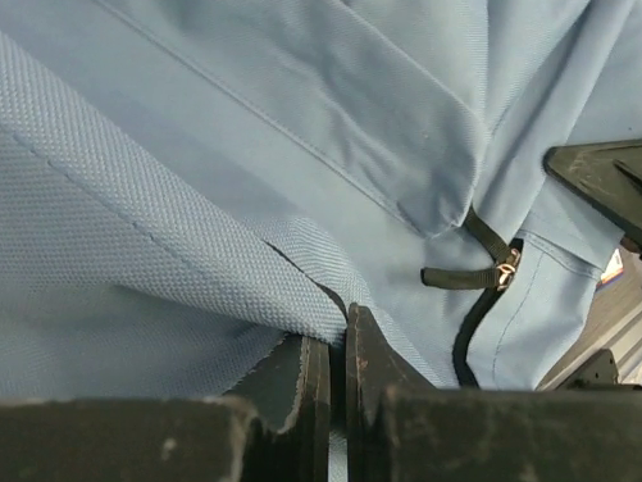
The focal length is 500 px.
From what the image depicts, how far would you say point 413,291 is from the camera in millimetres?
242

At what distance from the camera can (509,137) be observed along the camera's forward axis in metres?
0.270

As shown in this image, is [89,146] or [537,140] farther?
[537,140]

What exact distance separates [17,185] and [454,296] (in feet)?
0.662

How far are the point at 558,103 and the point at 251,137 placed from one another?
0.580 ft

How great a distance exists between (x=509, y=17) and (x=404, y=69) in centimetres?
8.7

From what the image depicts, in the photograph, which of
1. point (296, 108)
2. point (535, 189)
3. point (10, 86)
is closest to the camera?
point (10, 86)

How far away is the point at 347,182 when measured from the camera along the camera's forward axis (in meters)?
0.218

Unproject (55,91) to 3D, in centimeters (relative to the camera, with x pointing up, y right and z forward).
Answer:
(3.0, -5.3, 10.4)

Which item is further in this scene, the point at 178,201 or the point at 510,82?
the point at 510,82

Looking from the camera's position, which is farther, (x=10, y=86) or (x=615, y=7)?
(x=615, y=7)

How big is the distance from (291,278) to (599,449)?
85 mm

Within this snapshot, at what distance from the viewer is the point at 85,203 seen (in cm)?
10.1

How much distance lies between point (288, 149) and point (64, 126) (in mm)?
108

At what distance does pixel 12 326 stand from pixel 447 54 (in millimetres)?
192

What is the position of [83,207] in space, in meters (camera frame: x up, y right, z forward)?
(0.007, -0.047, 0.102)

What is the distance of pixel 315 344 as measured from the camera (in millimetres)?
110

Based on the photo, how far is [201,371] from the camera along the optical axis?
13.2 centimetres

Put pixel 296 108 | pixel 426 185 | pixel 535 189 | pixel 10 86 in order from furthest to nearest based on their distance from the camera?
pixel 535 189 > pixel 426 185 > pixel 296 108 > pixel 10 86

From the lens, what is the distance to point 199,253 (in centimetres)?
10.5

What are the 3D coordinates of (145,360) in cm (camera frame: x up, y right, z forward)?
(-3.1, -4.5, 13.2)

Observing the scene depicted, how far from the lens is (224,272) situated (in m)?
0.106

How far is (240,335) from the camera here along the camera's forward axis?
0.415ft
